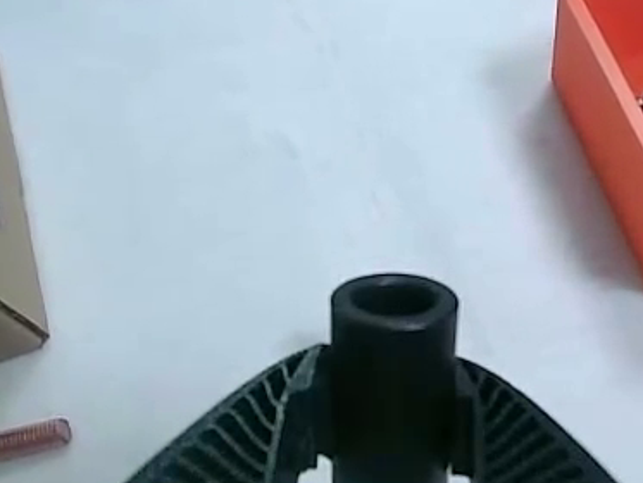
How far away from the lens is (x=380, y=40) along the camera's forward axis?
33.0 cm

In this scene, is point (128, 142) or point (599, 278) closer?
point (599, 278)

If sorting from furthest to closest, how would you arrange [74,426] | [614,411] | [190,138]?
[190,138] > [74,426] > [614,411]

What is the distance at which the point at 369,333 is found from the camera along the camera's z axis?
0.12 metres

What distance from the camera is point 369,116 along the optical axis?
1.028 ft

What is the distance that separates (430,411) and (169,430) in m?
0.16

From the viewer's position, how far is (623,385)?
0.24 m

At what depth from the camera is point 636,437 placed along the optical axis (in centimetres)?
23.3

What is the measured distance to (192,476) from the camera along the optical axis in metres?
0.10

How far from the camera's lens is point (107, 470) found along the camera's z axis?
26.9 centimetres

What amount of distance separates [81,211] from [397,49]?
14.3 cm

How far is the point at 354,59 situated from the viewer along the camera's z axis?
0.33 meters

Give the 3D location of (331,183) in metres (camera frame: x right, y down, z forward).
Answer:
(0.004, -0.022, 0.303)

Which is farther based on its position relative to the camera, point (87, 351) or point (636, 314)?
point (87, 351)

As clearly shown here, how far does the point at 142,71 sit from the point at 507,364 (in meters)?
0.20

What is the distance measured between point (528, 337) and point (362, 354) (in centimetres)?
14.7

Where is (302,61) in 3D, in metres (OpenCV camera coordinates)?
(-0.008, -0.076, 0.334)

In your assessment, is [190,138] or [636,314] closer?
[636,314]

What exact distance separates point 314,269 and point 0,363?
11.8 centimetres

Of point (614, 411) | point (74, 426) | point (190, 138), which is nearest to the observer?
point (614, 411)

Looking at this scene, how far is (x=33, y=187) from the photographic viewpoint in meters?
0.33

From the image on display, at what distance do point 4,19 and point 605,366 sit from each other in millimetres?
310

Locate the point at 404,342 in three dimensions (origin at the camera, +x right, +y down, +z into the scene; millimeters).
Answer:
(13, 16, 122)
